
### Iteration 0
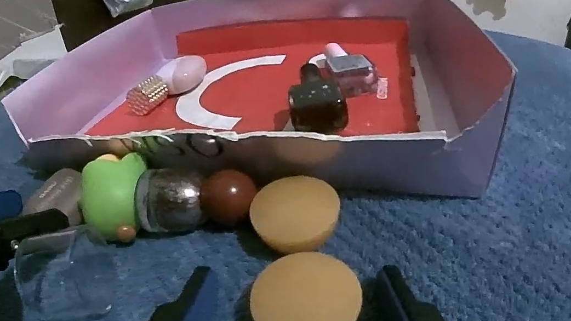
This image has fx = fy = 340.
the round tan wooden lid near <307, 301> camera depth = 11 cm
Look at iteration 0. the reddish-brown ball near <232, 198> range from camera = 15 cm

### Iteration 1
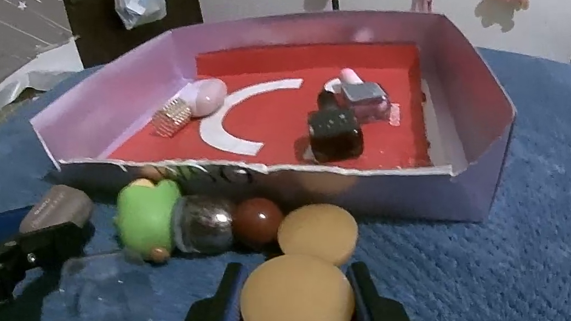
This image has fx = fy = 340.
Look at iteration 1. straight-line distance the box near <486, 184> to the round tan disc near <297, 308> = 11 cm
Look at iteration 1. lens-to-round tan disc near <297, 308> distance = 10 cm
